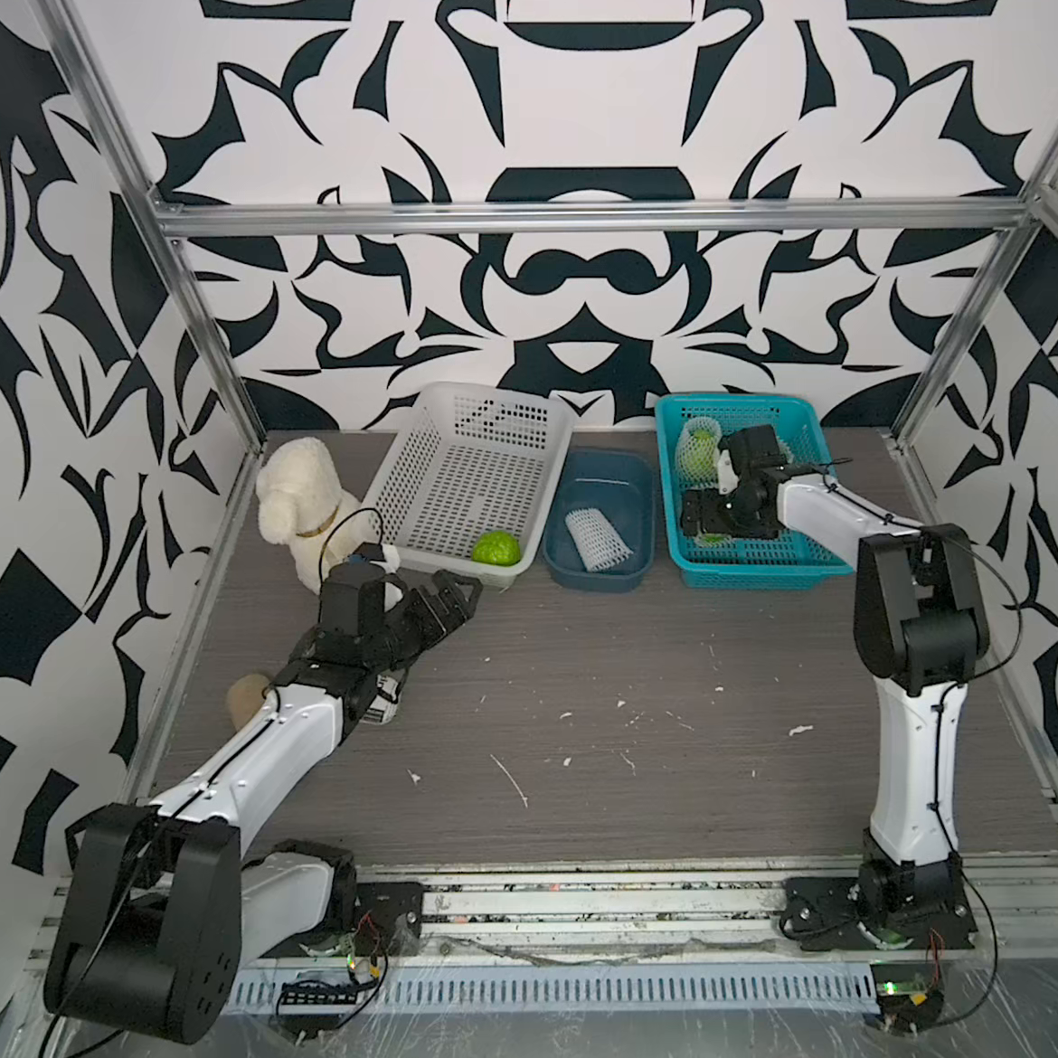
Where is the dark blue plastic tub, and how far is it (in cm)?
(622, 484), 115.3 cm
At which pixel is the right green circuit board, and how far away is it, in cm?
(906, 998), 71.5 cm
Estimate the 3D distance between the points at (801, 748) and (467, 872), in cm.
44.4
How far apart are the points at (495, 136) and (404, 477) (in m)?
0.504
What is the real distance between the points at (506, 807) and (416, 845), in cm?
11.4
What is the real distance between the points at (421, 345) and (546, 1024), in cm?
92.3
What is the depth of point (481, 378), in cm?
117.8
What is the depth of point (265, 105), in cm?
84.3
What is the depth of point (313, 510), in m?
0.899
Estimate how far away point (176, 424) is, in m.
1.043
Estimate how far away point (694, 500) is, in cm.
99.3
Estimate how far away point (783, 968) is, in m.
0.729
